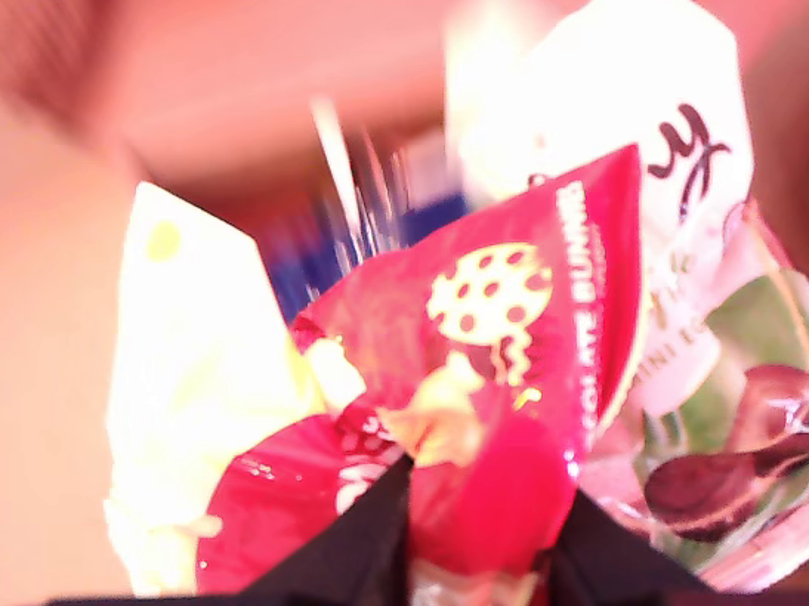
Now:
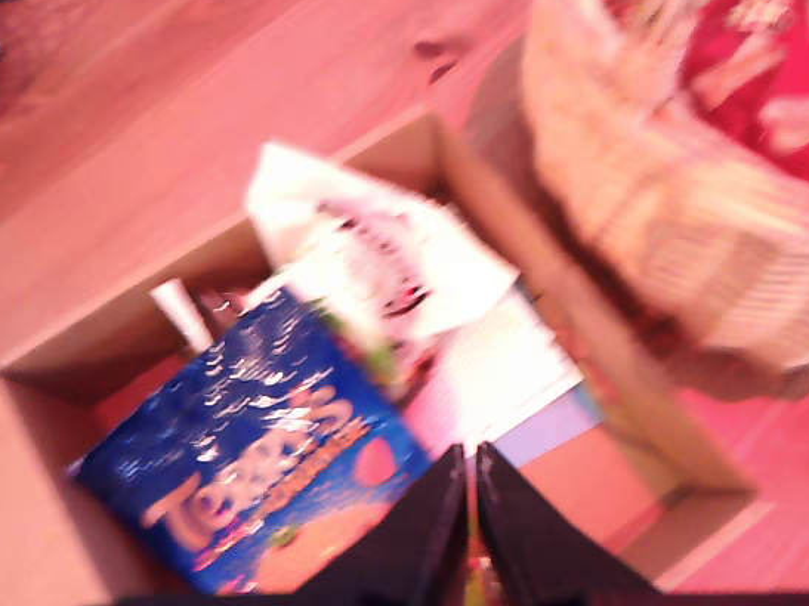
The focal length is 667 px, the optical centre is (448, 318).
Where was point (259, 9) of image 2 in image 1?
out of view
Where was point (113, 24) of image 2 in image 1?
out of view
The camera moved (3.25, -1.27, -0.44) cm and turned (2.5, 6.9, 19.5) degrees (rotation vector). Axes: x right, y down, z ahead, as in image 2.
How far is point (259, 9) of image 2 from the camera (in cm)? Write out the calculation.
In image 1: out of view, so can't triangulate
Estimated depth ≈ 37.7 cm
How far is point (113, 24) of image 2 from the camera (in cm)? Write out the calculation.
In image 1: out of view, so can't triangulate
Estimated depth ≈ 37.7 cm
